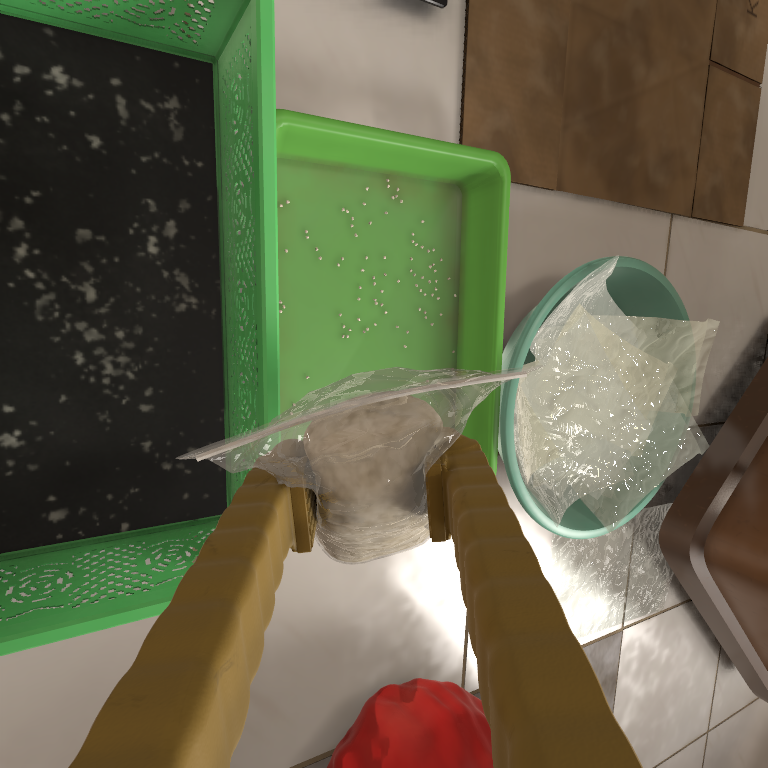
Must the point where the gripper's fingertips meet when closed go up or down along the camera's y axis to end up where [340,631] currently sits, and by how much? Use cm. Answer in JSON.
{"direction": "down", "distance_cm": 20.5}

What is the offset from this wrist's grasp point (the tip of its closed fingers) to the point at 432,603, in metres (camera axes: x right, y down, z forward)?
(0.060, 0.200, 0.323)

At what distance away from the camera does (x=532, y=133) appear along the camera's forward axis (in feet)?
1.696

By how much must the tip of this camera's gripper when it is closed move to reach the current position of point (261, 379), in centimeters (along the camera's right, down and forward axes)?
(-7.4, -4.7, 9.7)

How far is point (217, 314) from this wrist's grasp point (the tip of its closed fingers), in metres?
0.228

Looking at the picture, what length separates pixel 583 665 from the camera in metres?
0.086

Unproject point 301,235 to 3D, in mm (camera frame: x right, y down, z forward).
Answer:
(-69, -125, 418)

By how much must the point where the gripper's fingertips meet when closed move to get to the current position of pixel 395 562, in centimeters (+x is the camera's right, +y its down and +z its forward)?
(1.9, 14.3, 29.0)

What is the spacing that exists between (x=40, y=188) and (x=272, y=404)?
0.209 meters

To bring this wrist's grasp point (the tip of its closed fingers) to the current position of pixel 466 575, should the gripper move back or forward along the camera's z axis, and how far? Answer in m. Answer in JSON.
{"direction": "back", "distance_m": 0.103}

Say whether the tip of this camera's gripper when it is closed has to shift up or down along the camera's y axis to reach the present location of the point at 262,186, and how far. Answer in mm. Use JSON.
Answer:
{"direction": "up", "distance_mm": 165}

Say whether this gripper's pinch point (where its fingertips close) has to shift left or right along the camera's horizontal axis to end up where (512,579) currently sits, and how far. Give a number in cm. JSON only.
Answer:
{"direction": "right", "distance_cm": 3.6}

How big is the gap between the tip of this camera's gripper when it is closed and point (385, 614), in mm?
354

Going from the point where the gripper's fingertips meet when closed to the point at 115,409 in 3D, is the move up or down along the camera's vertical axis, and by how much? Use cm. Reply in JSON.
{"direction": "up", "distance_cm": 2.5}

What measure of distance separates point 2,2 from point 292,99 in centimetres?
18.6

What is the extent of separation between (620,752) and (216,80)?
0.435 meters

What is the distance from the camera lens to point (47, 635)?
0.926 ft

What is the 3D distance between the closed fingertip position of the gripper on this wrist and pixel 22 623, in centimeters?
22.9

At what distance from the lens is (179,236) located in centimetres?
37.1

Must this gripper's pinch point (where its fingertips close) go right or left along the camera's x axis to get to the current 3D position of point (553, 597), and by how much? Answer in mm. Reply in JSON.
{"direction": "right", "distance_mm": 42}
